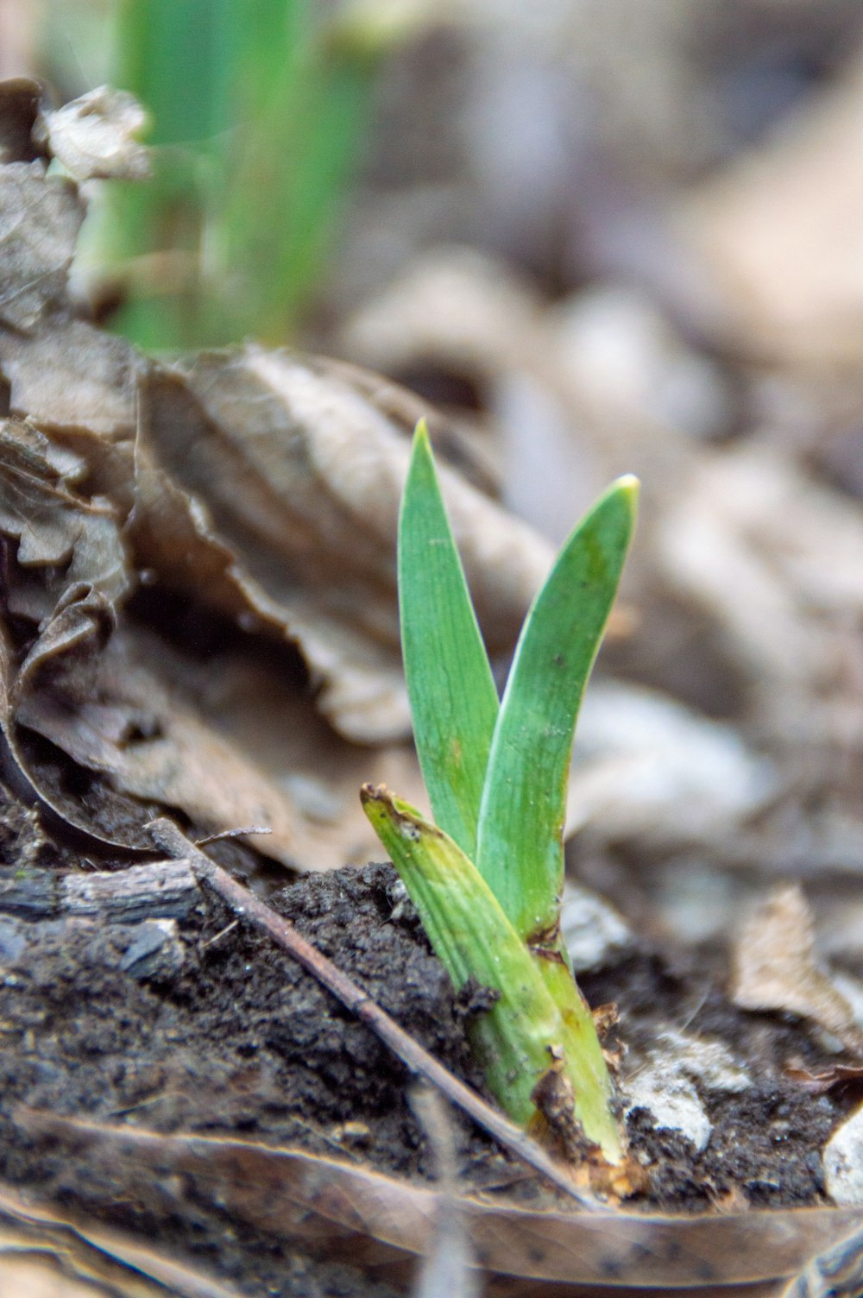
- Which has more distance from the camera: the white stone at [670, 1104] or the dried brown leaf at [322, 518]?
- the dried brown leaf
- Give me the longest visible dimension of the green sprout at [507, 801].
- ~57 mm
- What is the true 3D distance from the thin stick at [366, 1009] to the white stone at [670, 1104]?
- ~31 mm
